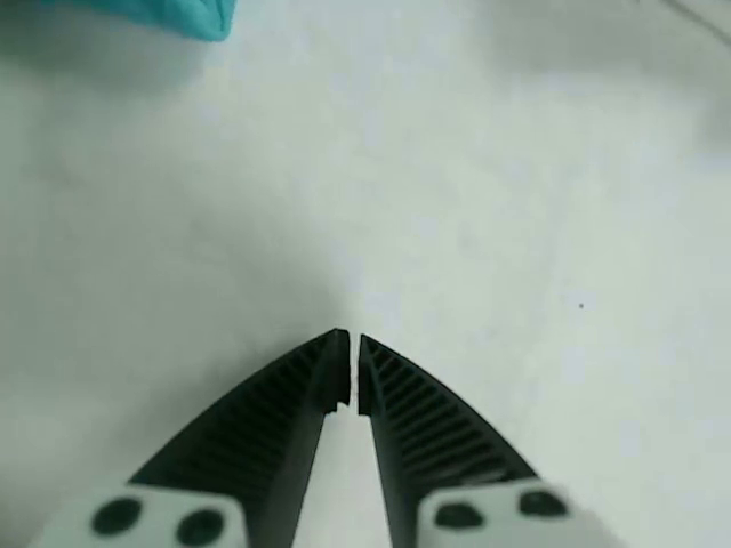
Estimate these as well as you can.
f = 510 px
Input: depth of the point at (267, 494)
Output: 8.1 cm
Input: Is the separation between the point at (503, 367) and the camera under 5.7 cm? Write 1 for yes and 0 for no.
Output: 0
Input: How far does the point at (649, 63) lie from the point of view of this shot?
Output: 14.1 cm
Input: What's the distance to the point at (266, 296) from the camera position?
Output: 12.8 cm
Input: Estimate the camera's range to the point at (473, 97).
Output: 13.4 cm
